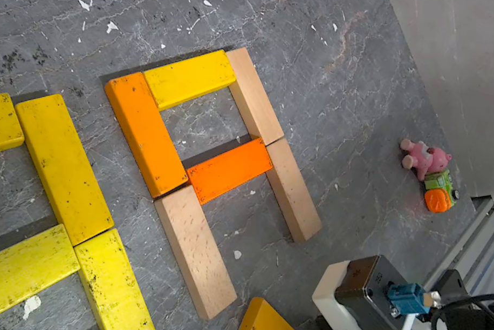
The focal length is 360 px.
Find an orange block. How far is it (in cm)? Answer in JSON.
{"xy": [130, 95], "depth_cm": 26.9}
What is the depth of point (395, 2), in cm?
63.7
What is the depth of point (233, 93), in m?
0.341
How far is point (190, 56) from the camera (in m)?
0.328
